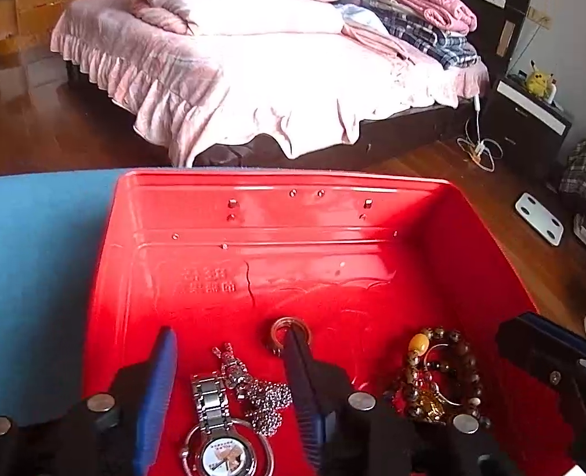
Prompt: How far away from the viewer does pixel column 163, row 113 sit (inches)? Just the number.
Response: 32.7

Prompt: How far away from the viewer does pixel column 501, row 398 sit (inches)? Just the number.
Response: 7.7

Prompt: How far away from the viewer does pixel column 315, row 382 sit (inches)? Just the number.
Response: 3.5

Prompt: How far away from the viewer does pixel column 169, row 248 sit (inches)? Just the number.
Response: 9.5

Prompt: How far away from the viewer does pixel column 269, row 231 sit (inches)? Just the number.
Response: 10.1

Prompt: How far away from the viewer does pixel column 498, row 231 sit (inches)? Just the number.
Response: 50.6

